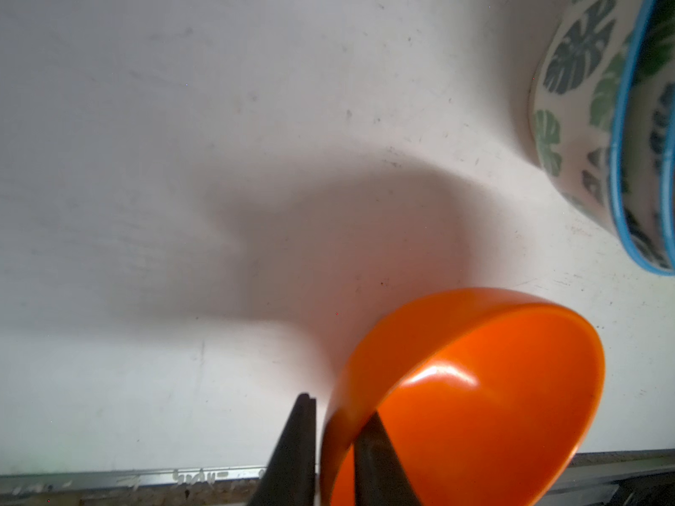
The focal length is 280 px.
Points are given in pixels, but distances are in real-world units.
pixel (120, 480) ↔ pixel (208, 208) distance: 12.3 centimeters
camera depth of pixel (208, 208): 9.7 centimeters
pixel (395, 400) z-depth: 13.9 centimeters
